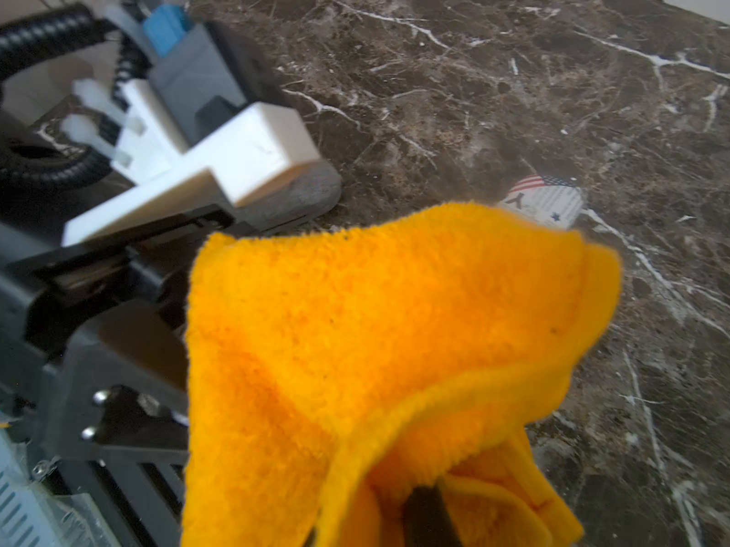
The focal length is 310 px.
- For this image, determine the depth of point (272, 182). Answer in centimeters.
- 10.7 cm
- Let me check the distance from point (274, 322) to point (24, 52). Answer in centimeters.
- 11.7 cm
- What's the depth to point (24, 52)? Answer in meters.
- 0.101 m
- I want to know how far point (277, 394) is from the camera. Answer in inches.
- 3.1 in
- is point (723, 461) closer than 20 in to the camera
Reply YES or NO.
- YES
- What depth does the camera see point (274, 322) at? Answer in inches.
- 2.8 in
